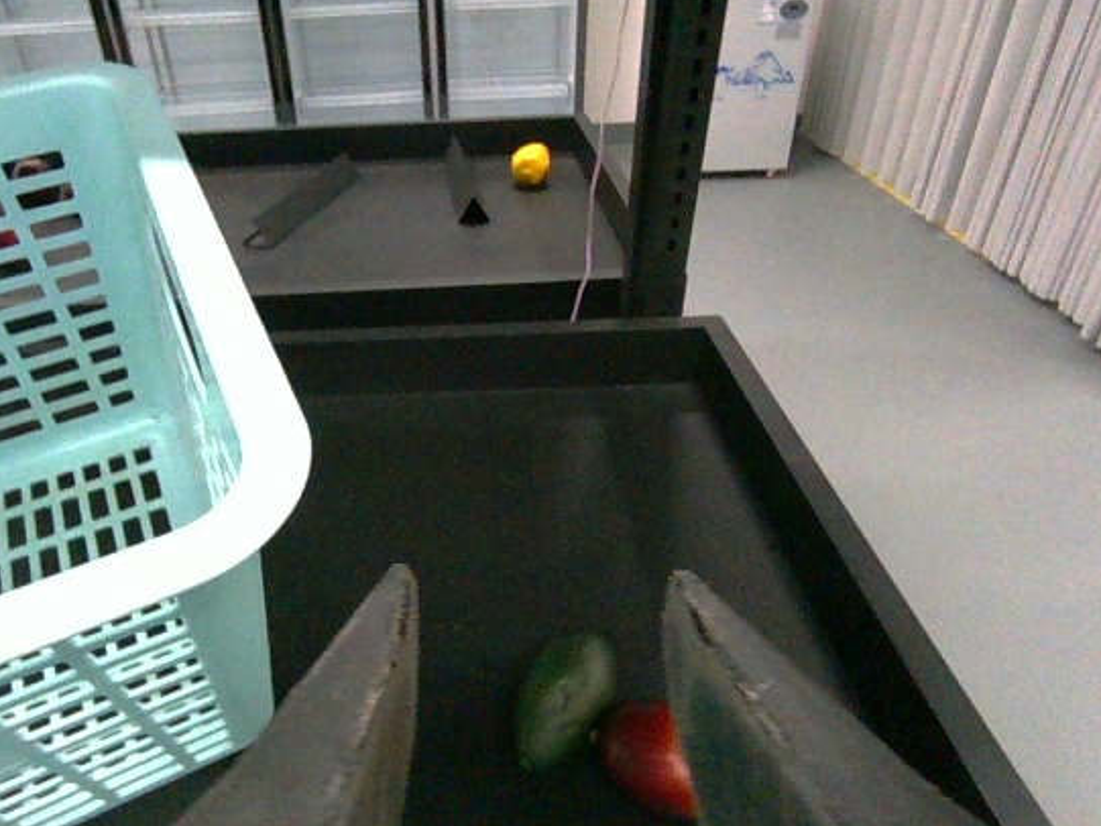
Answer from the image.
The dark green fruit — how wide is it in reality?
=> 4.9cm
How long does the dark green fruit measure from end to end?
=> 9.0cm
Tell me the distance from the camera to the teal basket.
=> 43.1cm
